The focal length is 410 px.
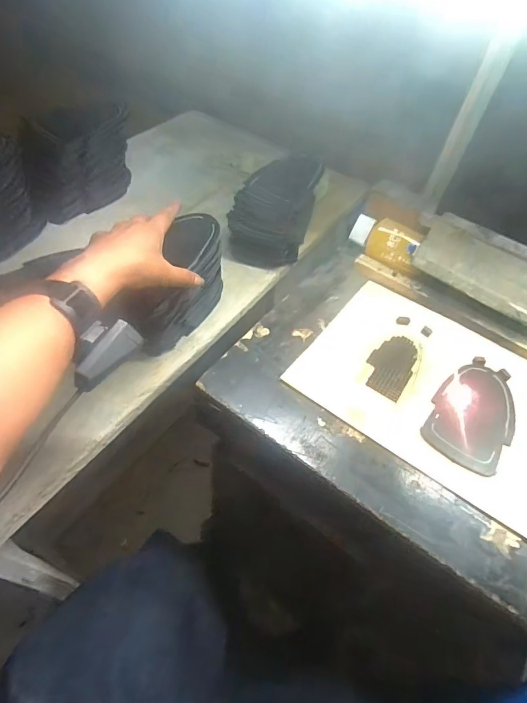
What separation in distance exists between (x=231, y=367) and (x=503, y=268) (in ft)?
1.395

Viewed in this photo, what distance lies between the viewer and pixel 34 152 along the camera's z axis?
635 mm

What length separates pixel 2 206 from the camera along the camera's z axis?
62.0cm

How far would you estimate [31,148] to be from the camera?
630 mm

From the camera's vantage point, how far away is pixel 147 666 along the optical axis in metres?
0.479

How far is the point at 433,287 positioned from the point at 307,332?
0.214 m

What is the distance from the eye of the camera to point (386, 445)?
0.480 metres

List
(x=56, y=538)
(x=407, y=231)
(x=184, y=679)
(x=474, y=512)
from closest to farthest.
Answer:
(x=474, y=512) < (x=184, y=679) < (x=407, y=231) < (x=56, y=538)

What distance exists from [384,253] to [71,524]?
983 mm

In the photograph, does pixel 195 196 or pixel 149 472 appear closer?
pixel 195 196

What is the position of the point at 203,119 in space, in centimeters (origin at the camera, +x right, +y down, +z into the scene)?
(-13.2, -50.7, 89.2)

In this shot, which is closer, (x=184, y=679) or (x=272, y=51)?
(x=184, y=679)

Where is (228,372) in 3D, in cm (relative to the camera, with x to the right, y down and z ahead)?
(-4.5, 2.7, 52.3)

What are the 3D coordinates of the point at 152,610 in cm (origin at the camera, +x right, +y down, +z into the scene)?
(-14.7, 34.4, 54.5)

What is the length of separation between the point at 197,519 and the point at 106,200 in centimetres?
89.8

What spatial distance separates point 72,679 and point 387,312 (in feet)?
1.931

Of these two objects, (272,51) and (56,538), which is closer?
(272,51)

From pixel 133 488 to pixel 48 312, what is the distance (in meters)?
0.923

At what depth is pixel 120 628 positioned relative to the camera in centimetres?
49.9

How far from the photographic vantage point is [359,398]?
51.5cm

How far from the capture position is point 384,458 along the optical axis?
46.8 cm

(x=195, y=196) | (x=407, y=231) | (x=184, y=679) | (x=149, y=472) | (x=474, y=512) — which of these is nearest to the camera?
(x=474, y=512)

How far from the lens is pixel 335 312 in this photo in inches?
23.84
